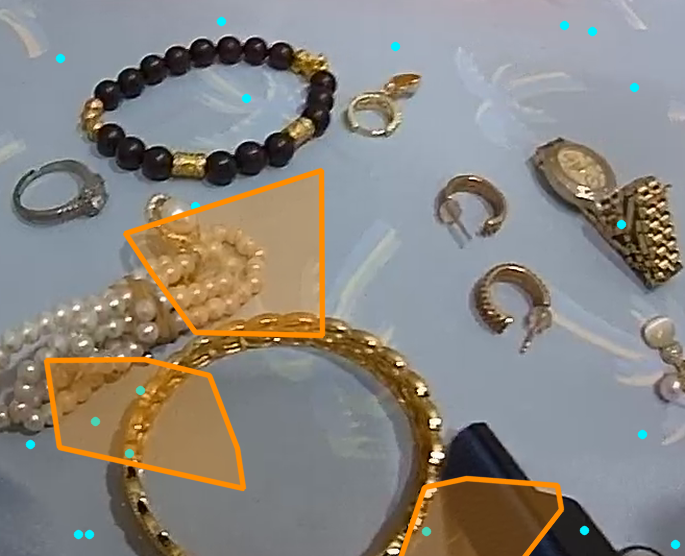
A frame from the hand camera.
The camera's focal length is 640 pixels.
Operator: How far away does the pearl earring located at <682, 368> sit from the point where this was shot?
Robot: 0.144 m
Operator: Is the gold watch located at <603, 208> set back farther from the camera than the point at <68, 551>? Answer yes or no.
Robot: yes
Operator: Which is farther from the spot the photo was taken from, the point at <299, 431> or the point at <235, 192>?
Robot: the point at <235, 192>
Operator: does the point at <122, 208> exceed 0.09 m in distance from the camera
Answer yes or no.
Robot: yes
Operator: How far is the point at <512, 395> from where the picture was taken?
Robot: 0.134 m
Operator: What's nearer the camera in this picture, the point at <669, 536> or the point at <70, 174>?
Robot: the point at <669, 536>
